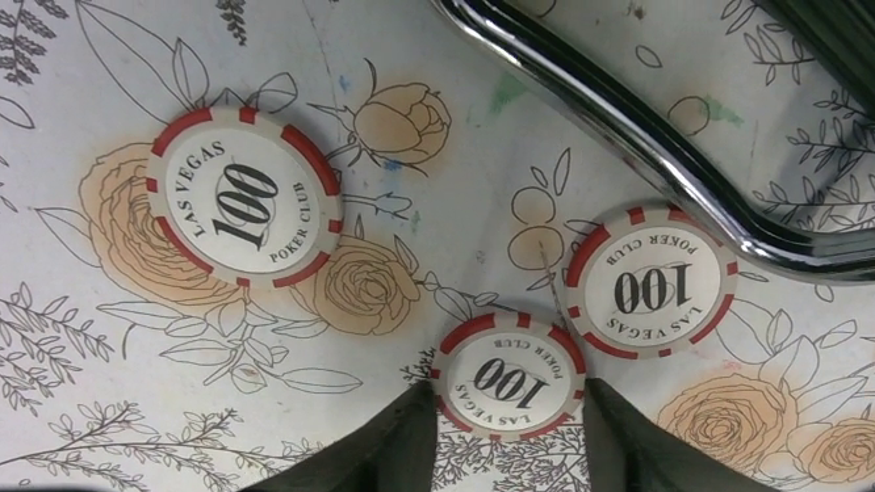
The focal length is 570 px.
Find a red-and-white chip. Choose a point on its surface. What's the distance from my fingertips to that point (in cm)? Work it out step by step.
Where the fingertips would meet: at (509, 391), depth ≈ 14.9 cm
Red-and-white chip: at (242, 180), depth ≈ 11.8 cm
Forward = object depth - fingertip depth = 11.8 - 14.9 = -3.1 cm
Right of the fingertips ≈ -5.5 cm
Down from the fingertips ≈ -4.8 cm
Straight-line distance = √(forward² + right² + down²) = √((-3.1)² + (-5.5)² + (-4.8)²) = 7.9 cm
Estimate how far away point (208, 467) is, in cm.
16.4
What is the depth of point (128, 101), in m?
0.111
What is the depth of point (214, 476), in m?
0.166
